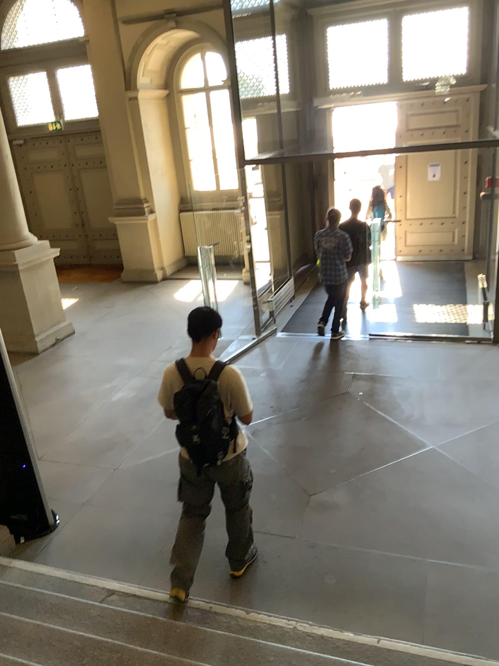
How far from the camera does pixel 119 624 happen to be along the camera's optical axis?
9.69ft

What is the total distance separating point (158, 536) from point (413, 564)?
5.94 ft

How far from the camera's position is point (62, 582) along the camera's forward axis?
3.41m

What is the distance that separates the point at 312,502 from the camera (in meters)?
4.23

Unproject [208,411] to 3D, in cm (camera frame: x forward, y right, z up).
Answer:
(297, -22, -46)

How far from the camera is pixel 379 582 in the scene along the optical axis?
3457 millimetres

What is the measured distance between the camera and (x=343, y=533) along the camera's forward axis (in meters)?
3.90

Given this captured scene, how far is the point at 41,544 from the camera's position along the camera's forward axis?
13.1 ft

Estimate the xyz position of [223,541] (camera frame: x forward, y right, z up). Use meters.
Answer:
(3.95, -0.18, -1.54)

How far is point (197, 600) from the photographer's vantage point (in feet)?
10.8

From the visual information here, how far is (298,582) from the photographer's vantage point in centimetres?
351

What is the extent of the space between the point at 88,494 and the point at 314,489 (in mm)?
1850

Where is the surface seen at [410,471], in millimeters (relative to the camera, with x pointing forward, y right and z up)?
(4461, 1310, -1171)

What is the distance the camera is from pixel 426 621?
10.3 feet
